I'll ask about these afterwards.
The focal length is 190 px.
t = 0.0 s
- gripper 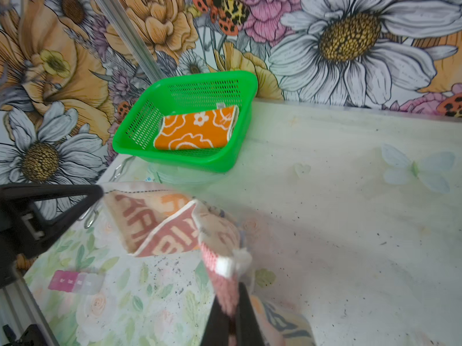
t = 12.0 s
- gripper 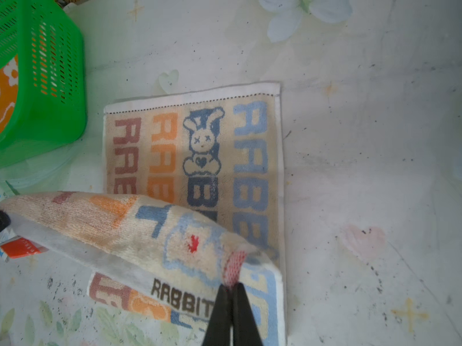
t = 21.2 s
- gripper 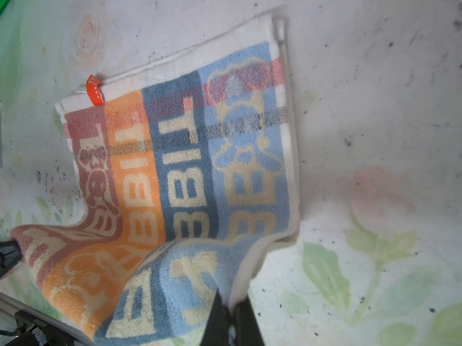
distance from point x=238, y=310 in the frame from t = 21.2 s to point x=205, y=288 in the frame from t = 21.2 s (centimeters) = 3.1
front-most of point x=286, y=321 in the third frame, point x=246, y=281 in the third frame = point x=246, y=281 in the third frame
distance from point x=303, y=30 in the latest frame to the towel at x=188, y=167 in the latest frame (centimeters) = 12.6
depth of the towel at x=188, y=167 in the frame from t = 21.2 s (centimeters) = 17.2
